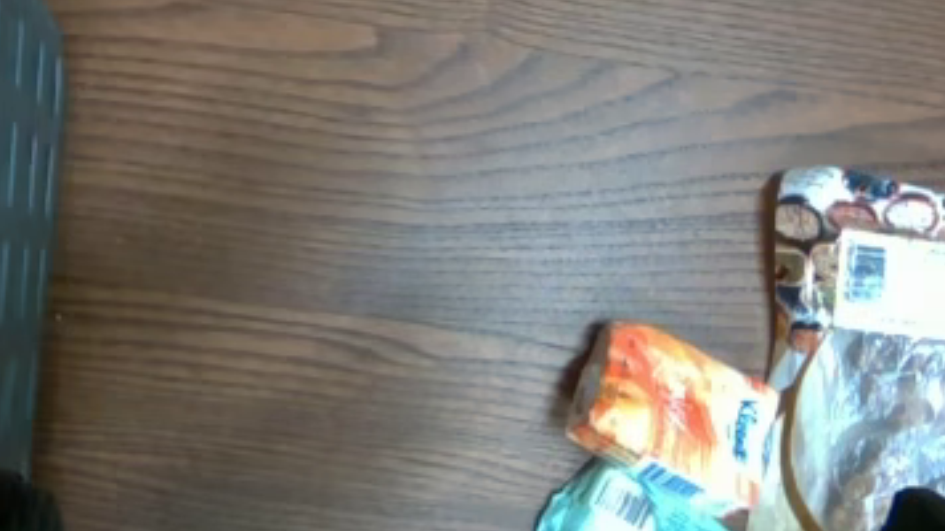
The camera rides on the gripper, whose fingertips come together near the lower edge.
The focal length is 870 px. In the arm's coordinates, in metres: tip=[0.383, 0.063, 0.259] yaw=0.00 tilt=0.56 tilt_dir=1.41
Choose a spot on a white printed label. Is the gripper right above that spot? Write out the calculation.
White printed label: pixel (909, 285)
Where the gripper would land: (394, 361)
Error right in the image ~ 0.203 m
Error up in the image ~ 0.032 m
Image right, in the arm's axes = (cos(yaw), sin(yaw)) = (cos(0.00), sin(0.00)) = (1.000, 0.000)
Image up, in the arm's axes = (-sin(yaw), cos(yaw)) = (0.000, 1.000)
Move = error right * image right + error up * image up = 0.203 * (1.000, 0.000) + 0.032 * (0.000, 1.000) = (0.203, 0.032) m
New position = tip + move = (0.383, 0.063) + (0.203, 0.032) = (0.586, 0.095) m
Length of the move = sqrt(0.203**2 + 0.032**2) = 0.206 m
Lined up (within 0.02 m)? 0.206 >= 0.02, so no
